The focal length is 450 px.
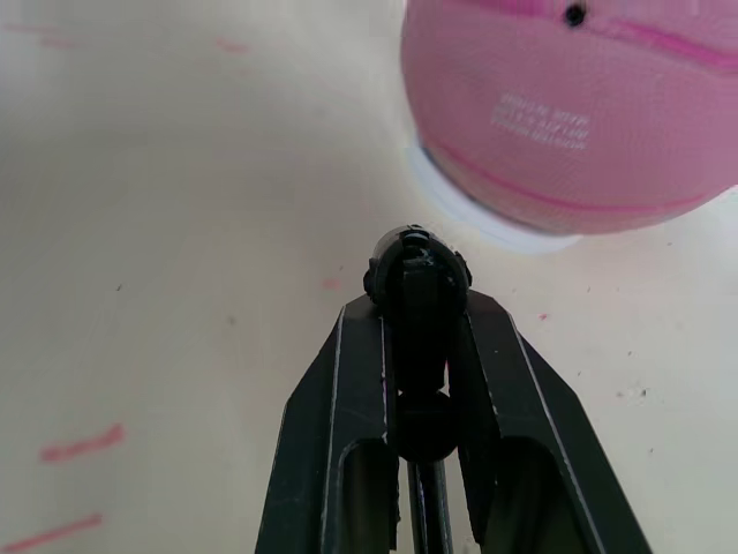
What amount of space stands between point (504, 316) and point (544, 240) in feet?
0.569

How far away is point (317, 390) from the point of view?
0.215ft

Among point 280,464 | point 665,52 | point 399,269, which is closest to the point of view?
point 280,464

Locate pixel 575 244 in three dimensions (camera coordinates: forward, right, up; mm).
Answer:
(249, 117, 17)

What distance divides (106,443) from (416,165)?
0.192 metres

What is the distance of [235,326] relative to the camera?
0.159m

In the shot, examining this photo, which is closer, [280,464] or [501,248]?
[280,464]

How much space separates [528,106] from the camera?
0.527 ft

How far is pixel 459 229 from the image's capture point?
229mm

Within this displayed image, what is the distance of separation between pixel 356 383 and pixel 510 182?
0.154 m

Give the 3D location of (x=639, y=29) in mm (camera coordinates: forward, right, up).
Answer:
(134, 83, 74)

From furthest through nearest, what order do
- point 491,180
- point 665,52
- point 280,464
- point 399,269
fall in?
point 491,180 > point 665,52 > point 399,269 > point 280,464

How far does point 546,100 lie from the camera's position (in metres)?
0.157

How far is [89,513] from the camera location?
0.393ft

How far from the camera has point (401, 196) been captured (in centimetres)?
22.9

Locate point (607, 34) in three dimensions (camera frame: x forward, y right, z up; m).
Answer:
(0.136, 0.075, 0.074)

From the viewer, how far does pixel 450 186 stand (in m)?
0.232

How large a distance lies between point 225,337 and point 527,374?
116mm

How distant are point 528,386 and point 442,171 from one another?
0.182 metres

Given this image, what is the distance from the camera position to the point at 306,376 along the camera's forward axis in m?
0.068

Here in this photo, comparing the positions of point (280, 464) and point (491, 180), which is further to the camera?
point (491, 180)

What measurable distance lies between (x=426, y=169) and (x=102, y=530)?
0.668 feet
